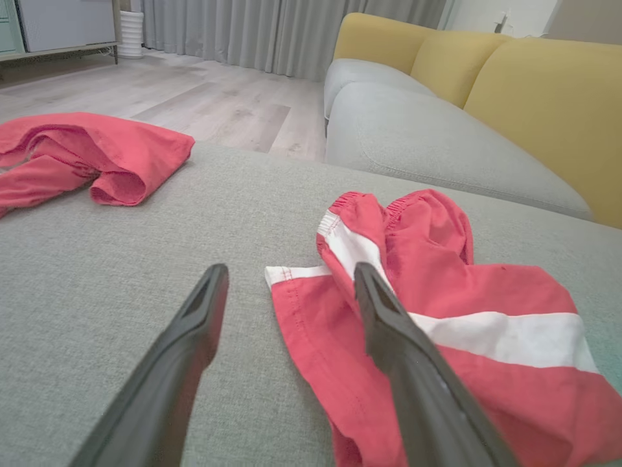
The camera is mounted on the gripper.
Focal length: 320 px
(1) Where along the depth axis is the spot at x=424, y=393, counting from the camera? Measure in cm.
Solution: Approximately 6.3 cm
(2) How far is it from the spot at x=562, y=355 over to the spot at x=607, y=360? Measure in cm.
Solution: Approximately 10.7 cm
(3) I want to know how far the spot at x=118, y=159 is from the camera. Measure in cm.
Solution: Approximately 28.8 cm
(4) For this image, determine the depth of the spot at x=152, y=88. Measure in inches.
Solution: Approximately 82.3 in
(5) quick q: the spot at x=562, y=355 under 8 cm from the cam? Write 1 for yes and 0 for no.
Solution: 0
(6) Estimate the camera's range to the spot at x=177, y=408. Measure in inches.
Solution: Approximately 2.4 in
